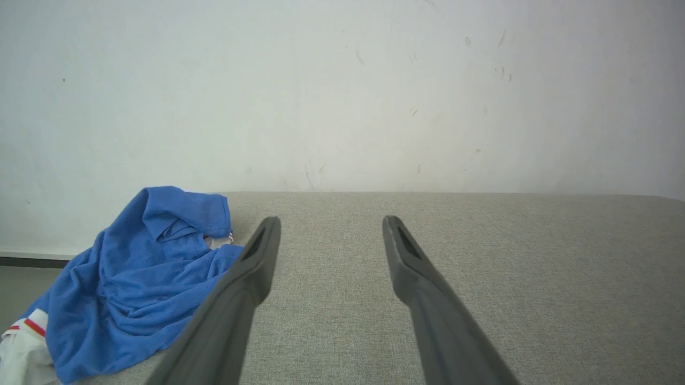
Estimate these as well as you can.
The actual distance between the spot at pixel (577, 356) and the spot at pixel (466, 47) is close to 50 cm.
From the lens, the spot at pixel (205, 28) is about 50 cm away.
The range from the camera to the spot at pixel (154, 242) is 30 cm.
